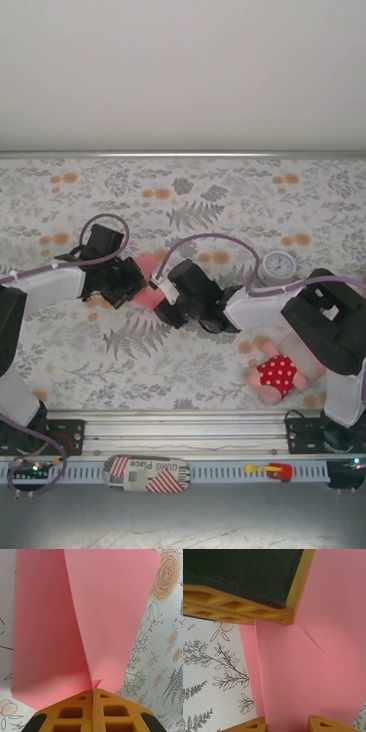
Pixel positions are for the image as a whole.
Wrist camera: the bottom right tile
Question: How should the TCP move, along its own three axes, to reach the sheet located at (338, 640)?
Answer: 30 millimetres to the right / 33 millimetres up / 34 millimetres forward

